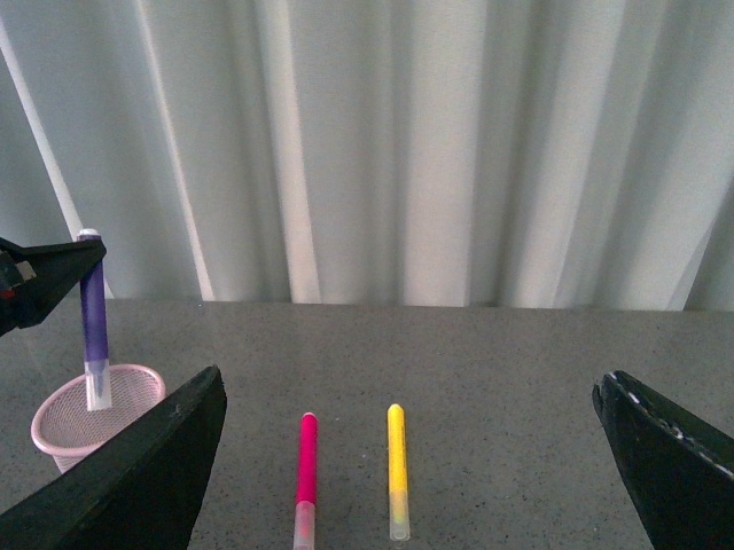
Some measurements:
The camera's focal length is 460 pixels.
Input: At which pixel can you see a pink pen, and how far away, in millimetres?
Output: (306, 464), 406 mm
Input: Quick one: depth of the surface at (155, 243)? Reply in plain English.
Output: 672 mm from the camera.
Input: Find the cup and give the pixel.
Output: (93, 416)
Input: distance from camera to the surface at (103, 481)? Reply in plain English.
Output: Roughly 65 mm from the viewpoint.
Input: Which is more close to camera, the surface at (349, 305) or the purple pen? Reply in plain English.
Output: The purple pen is the nearer one.
